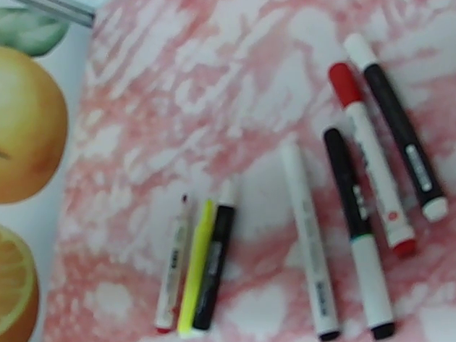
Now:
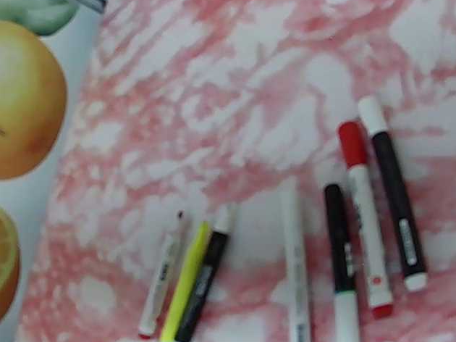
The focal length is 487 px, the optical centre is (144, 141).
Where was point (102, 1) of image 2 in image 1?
[91, 15]
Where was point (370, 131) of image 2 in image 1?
[360, 67]
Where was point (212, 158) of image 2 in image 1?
[210, 136]
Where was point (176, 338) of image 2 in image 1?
[193, 326]
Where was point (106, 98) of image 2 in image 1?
[103, 104]
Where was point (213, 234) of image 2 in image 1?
[219, 209]
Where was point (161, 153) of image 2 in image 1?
[160, 143]
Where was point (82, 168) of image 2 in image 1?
[87, 177]
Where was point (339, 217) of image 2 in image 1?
[343, 161]
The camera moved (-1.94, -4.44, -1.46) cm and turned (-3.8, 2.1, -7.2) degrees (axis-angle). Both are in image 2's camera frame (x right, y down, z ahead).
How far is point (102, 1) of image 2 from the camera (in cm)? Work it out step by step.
Match in image 1: (91, 15)
Lens distortion: too large to triangulate
Depth ≈ 90.1 cm
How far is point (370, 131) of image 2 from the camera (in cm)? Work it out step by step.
Match in image 1: (360, 67)
Lens distortion: too large to triangulate
Depth ≈ 31.6 cm
